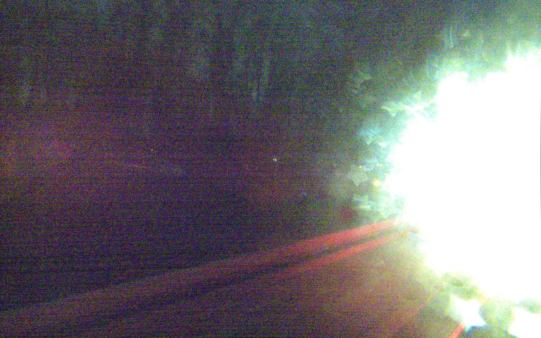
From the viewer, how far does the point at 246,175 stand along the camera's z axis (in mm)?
5295

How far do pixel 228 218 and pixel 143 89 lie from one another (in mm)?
21410

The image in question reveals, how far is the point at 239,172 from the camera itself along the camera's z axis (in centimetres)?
509

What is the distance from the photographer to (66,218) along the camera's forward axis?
5100mm

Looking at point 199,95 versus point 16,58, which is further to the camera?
point 199,95

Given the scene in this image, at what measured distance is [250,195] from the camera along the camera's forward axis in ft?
16.7

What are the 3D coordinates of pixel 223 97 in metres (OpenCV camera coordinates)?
(-0.82, -1.26, 5.35)

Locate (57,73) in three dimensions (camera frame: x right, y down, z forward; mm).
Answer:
(-3122, -1327, 4163)

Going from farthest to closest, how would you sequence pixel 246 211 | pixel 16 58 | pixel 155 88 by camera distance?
1. pixel 246 211
2. pixel 155 88
3. pixel 16 58

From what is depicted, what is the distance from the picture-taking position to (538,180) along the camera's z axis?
21449 millimetres

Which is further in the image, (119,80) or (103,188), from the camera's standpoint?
(103,188)

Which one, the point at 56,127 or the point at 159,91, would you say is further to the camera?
the point at 159,91

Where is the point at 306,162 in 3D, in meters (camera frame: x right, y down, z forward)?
(0.93, -0.07, 6.46)

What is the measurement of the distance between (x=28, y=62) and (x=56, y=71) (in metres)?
0.59

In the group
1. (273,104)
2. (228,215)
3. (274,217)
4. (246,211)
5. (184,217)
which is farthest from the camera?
(228,215)

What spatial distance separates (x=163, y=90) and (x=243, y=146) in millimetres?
1720

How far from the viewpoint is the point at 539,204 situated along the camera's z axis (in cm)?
1226

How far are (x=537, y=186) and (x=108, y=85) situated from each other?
28.9 metres

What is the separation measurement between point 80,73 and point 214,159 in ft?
8.07

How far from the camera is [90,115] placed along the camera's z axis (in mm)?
4556

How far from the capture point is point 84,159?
440 cm

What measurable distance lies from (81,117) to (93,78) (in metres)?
0.83

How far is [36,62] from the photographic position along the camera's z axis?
138 inches
